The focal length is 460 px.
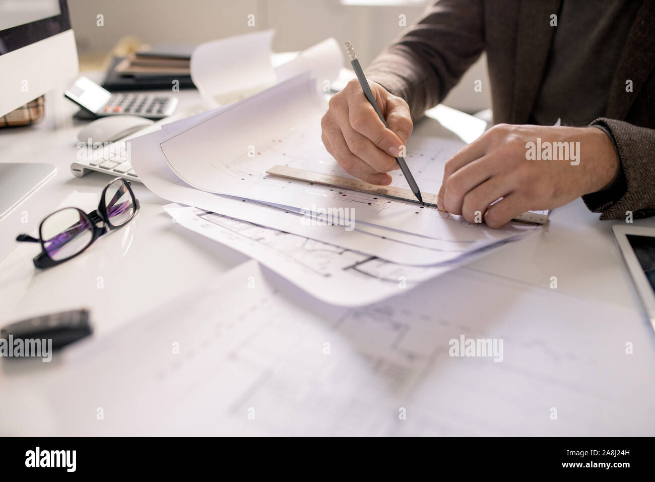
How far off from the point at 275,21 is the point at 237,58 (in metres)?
1.35

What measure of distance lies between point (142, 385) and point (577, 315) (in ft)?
1.34

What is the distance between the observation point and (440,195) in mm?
623

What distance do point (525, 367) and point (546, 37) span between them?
84cm

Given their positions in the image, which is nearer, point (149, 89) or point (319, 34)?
point (149, 89)

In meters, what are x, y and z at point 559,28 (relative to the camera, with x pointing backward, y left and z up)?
(-0.97, -0.48, 0.44)

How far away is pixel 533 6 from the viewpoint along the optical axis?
3.17ft

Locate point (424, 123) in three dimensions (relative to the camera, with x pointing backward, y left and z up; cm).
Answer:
(-103, -21, 26)

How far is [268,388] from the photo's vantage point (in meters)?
0.38

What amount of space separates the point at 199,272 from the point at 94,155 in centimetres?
45

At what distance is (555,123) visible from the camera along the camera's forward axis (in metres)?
0.99

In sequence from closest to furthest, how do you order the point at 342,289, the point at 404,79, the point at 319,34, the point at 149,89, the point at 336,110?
the point at 342,289 < the point at 336,110 < the point at 404,79 < the point at 149,89 < the point at 319,34

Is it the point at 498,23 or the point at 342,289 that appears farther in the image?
the point at 498,23

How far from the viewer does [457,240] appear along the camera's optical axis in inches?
21.6

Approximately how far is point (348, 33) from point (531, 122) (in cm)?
146

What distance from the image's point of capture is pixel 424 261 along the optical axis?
50 centimetres

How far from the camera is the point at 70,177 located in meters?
0.79

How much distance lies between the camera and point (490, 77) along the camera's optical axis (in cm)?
112

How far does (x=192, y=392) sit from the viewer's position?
0.38 metres

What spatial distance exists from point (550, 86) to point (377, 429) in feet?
3.07

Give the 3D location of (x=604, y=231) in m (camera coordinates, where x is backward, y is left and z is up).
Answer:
(-0.61, -0.37, 0.01)

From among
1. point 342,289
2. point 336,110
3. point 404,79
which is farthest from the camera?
point 404,79

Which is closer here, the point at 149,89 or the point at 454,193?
the point at 454,193
